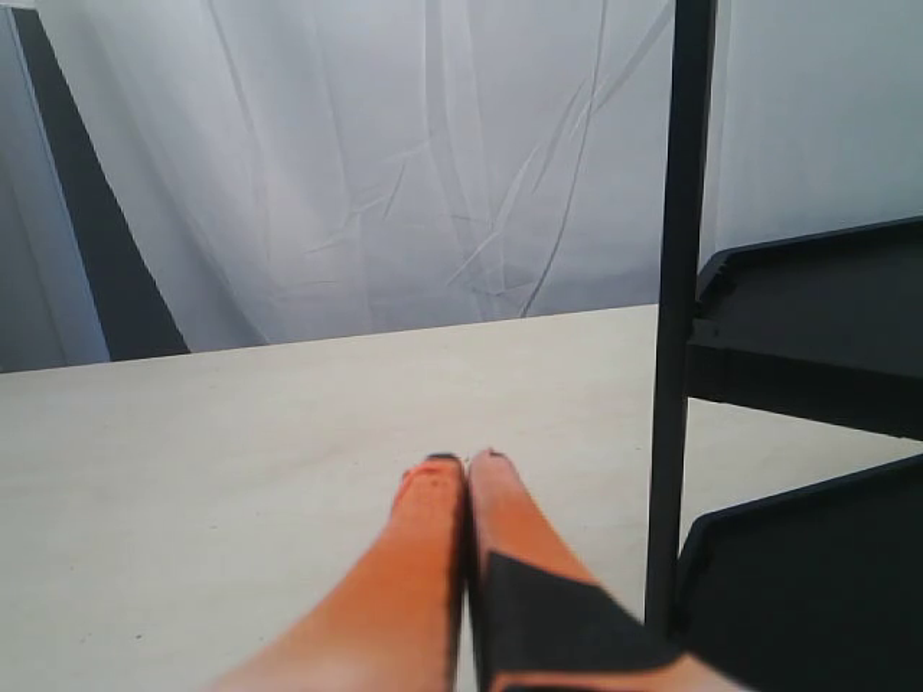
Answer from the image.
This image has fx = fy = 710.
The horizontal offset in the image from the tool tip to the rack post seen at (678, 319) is 8.2 centimetres right.
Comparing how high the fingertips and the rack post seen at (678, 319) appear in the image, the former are lower.
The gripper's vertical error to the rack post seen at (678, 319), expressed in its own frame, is 2.5 centimetres down.
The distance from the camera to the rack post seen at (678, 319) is 27.0 centimetres.
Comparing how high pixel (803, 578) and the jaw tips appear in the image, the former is lower.
